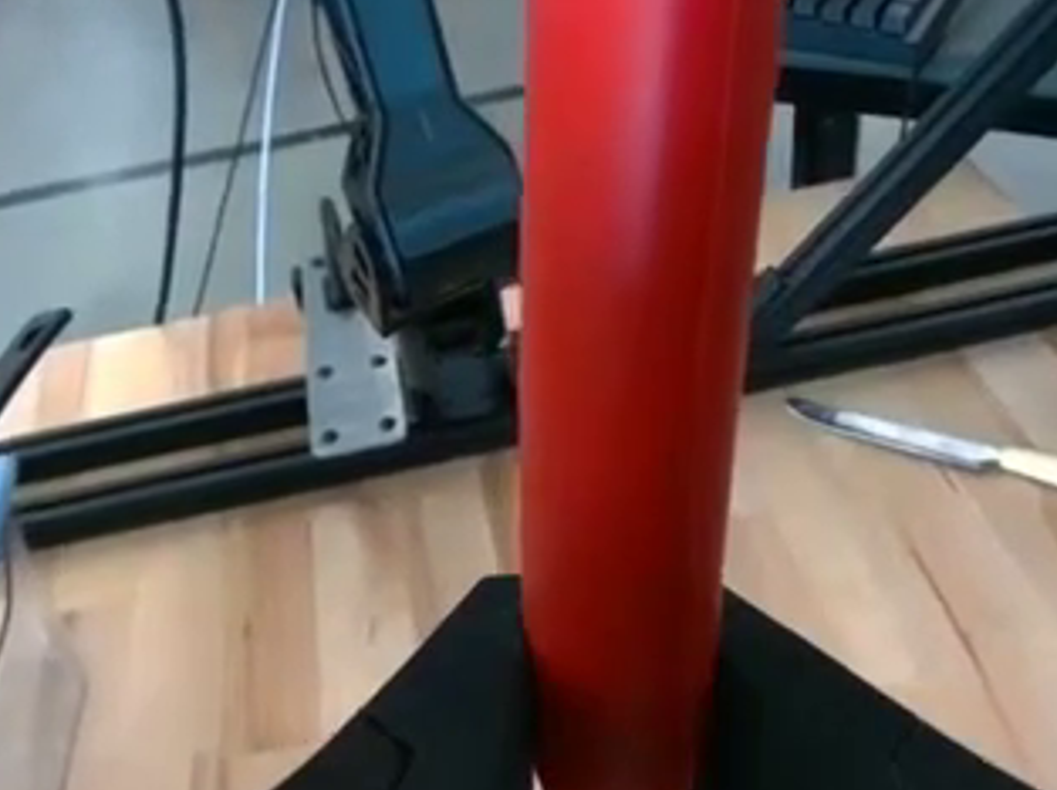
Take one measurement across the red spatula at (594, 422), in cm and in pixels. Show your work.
True size ≈ 1.5 cm
Edge pixels: (519, 420), (735, 426)
Size in pixels = √((735 - 519)² + (426 - 420)²) = 216 px
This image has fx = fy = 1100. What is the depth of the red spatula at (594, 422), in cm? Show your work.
Depth = focal length × true size / size in pixels = 1100 × 1.5 / 216 = 7.6 cm
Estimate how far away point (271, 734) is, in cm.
46.3
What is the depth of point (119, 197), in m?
2.726
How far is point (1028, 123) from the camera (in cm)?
68.6
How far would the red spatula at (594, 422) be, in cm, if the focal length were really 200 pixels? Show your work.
Depth = focal length × true size / size in pixels = 200 × 1.5 / 216 = 1.4 cm
